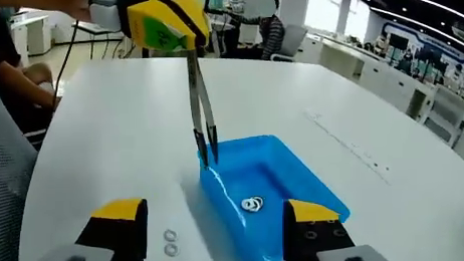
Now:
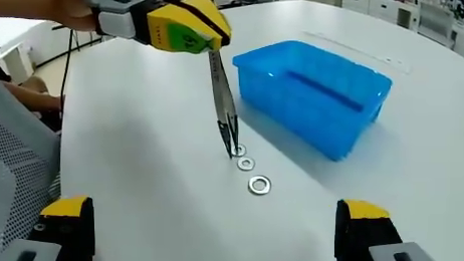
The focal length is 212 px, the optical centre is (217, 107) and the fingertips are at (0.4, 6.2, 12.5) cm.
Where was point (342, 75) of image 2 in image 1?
[305, 186]
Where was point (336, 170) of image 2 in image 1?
out of view
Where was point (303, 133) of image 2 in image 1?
[235, 240]
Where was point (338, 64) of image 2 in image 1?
[305, 175]
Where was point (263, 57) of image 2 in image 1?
[237, 150]
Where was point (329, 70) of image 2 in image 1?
[295, 177]
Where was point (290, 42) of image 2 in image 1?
[268, 138]
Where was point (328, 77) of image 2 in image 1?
[293, 183]
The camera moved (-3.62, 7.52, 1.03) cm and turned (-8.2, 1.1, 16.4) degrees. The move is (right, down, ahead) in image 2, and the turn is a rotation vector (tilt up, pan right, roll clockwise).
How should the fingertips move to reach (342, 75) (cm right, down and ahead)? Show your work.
Same point in image 1: (305, 186)
Lens distortion: too large to triangulate
Depth ~ 24.2 cm
Right of the camera ~ 16.6 cm
Down from the camera ~ -4.2 cm
From the fingertips = (right, down, depth) - fingertips = (16.6, -4.2, 24.2) - (0.4, 6.2, 12.5) = (16.2, -10.4, 11.7) cm
Between the fingers? no
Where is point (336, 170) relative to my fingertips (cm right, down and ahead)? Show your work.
Same point in image 1: out of view, so can't triangulate
Depth ~ 16.5 cm
Right of the camera ~ 10.9 cm
Down from the camera ~ 5.7 cm
From the fingertips = (right, down, depth) - fingertips = (10.9, 5.7, 16.5) - (0.4, 6.2, 12.5) = (10.5, -0.5, 4.0) cm
Between the fingers? no
